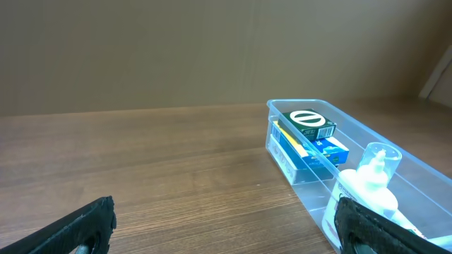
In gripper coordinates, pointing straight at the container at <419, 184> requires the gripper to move down.
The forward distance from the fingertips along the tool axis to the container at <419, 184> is 6.4 inches.
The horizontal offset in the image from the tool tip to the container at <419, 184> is 9.9 inches right.
